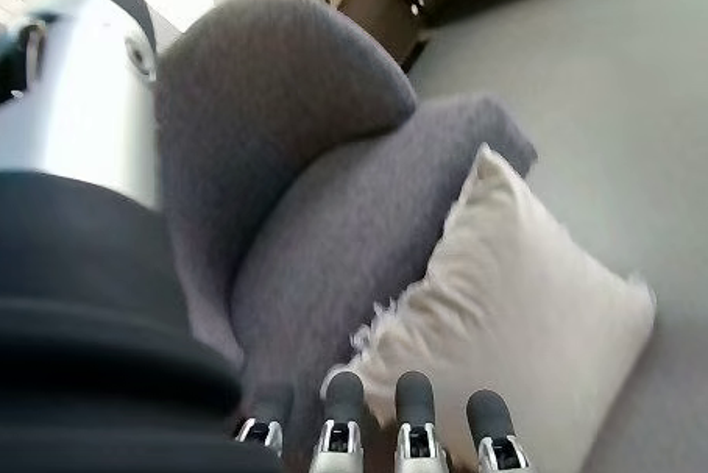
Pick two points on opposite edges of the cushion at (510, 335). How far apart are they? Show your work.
Real size ≈ 33.5 cm
Edges: (424, 278), (610, 403)
Size in pixels = √((610 - 424)² + (403 - 278)²) = 224 px
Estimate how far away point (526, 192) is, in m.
0.692
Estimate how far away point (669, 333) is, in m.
0.787
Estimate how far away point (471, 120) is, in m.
0.773
